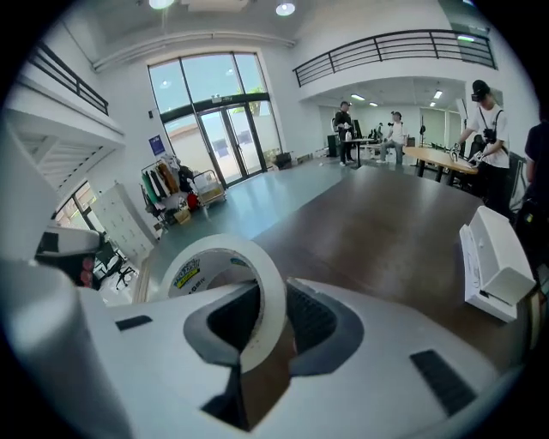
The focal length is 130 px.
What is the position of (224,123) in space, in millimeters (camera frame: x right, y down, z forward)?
(-1498, -2815, 3269)

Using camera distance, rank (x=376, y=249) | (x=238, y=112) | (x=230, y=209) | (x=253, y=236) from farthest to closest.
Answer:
(x=238, y=112)
(x=230, y=209)
(x=253, y=236)
(x=376, y=249)

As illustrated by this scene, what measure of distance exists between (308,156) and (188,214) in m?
4.919

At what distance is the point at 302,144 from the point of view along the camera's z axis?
477.3cm

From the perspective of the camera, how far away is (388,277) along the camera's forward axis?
0.220 meters

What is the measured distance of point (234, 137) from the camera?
3594mm

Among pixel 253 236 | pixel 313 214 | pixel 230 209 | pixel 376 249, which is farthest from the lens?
pixel 230 209

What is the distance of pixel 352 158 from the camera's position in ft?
11.227

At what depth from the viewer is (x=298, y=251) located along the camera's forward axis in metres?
0.356

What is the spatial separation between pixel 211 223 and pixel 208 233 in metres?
0.332

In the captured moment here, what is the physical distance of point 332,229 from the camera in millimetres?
388

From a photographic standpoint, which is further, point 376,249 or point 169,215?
point 169,215

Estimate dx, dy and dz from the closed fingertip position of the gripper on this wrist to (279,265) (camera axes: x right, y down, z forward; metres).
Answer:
(0.021, 0.077, 0.228)

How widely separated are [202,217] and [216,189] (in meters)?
0.713

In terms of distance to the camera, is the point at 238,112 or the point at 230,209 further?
the point at 238,112

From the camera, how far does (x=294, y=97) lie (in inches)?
151.58

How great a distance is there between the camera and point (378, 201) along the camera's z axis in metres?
0.432

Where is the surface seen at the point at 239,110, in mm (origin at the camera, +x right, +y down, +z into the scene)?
(-1086, -3401, 3351)

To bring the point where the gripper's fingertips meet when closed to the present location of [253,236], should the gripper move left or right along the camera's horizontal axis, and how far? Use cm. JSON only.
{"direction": "left", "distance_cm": 27.8}

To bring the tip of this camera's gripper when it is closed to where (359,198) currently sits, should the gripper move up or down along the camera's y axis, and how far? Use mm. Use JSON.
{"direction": "up", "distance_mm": 130}

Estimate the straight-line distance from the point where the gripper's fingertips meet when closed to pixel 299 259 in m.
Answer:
0.247

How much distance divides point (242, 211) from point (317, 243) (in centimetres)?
222.1

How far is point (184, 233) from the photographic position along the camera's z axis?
2269mm

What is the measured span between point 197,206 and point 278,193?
2.180 metres

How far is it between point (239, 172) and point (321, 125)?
14.310 feet

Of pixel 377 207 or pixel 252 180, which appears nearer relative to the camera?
pixel 377 207

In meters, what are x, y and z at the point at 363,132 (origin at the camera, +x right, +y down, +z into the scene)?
(4.935, -4.682, 5.551)
